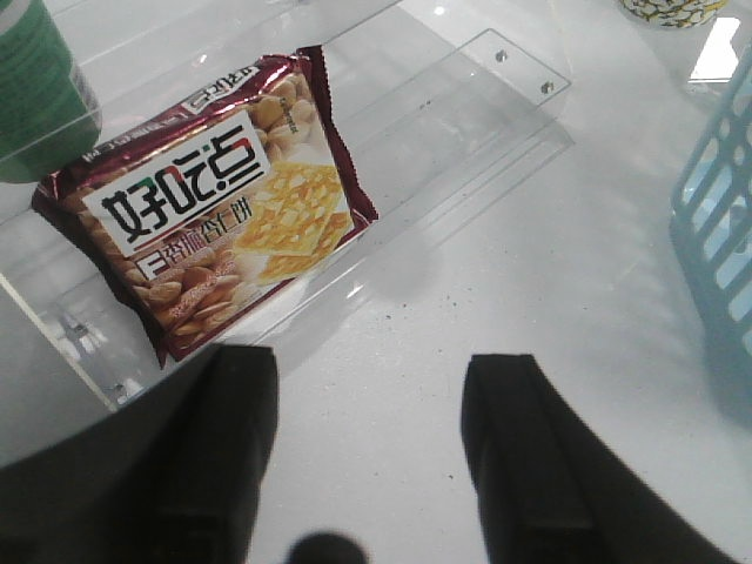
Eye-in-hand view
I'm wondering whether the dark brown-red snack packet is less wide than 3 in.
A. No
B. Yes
A
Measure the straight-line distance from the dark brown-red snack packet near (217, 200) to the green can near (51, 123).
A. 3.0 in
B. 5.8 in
A
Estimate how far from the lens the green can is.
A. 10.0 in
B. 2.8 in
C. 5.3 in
A
